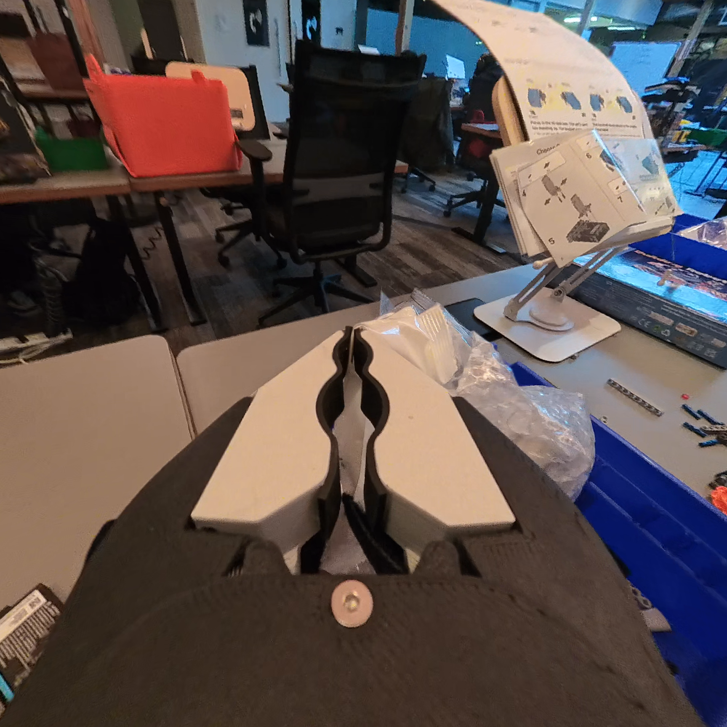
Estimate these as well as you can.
- camera range to the point at (66,552) (m): 0.24
- camera range to the point at (155,154) (m): 1.18
- camera range to the point at (448,251) (m): 2.67
- camera range to the point at (38,135) (m): 1.23
- camera range to the point at (385,212) (m): 1.46
- camera range to the point at (334,362) (m): 0.11
- depth at the point at (488,118) (m): 2.78
